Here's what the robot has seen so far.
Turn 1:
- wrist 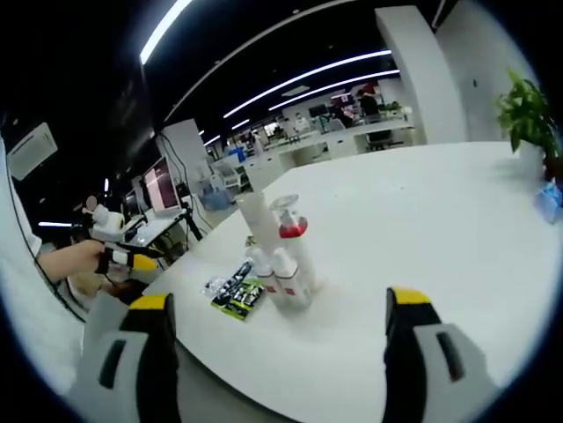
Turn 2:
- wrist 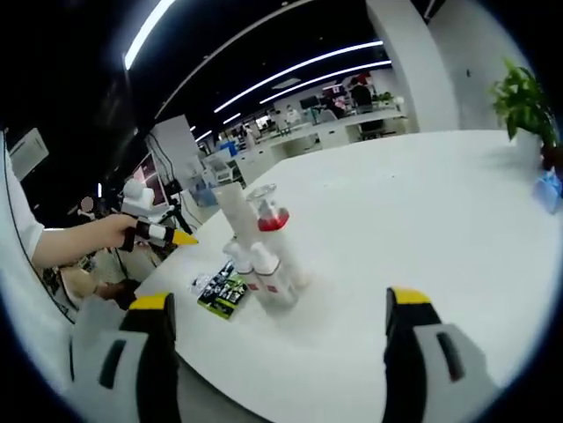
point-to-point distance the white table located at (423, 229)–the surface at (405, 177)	0.8 ft
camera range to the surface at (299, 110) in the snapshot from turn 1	15.9 ft
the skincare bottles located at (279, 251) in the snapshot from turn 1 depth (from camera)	0.8 ft
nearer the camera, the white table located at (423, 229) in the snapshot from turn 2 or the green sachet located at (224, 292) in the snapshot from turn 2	The white table
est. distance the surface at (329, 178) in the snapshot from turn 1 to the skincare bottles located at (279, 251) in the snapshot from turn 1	2.1 ft
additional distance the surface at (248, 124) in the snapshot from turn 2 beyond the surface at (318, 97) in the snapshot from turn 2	2.7 ft
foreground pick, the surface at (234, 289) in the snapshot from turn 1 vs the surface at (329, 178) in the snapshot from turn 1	The surface at (234, 289) in the snapshot from turn 1
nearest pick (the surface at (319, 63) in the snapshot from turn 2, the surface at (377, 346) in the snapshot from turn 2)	The surface at (377, 346) in the snapshot from turn 2
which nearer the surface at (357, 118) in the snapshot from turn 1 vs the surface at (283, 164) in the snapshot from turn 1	The surface at (283, 164) in the snapshot from turn 1
